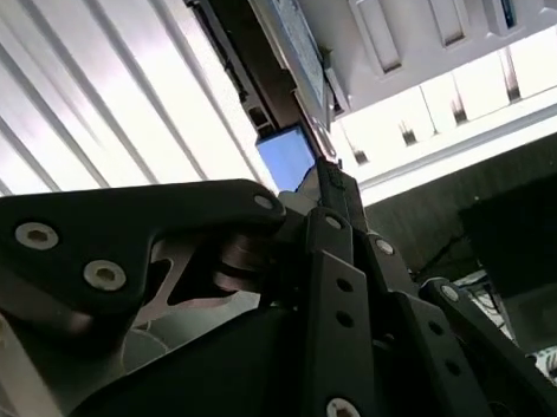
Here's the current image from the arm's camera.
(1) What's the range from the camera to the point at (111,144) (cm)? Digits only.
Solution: 37.2
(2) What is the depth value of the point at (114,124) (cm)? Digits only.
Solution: 36.3
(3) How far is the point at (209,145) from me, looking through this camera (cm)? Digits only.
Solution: 36.8
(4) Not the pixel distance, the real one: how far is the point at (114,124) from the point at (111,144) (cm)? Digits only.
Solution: 1.7
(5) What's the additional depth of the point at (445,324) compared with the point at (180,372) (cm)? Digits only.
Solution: 2.8
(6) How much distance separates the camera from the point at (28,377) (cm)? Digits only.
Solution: 7.3
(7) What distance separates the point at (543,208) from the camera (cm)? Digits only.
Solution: 115.8
